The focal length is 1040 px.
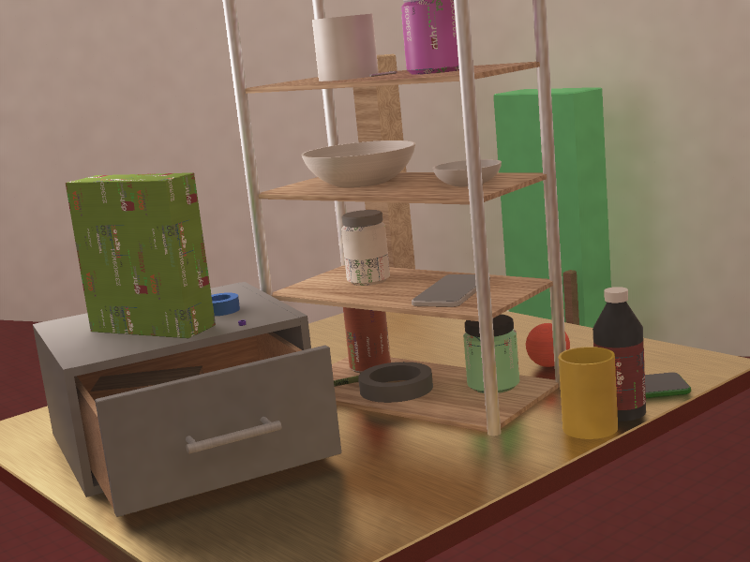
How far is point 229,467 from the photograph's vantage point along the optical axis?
1.25 metres

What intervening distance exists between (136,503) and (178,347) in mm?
205

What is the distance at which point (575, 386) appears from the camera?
129.7 centimetres

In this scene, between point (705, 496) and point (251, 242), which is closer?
point (705, 496)

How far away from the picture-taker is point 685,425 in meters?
3.05

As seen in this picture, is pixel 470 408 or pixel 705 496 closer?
pixel 470 408

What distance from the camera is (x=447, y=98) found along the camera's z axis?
3805 millimetres

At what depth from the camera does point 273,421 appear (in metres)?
1.23

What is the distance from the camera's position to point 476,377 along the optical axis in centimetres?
147.6

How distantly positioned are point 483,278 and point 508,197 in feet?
7.02

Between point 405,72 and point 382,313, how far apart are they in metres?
0.37

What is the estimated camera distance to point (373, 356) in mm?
1607

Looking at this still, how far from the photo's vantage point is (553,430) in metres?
1.35

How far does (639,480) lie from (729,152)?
4.139 ft

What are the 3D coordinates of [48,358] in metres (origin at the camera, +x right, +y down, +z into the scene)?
(-0.431, 0.102, 1.372)

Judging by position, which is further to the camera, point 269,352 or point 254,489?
point 269,352

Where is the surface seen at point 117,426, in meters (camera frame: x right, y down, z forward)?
(-0.291, 0.165, 1.176)
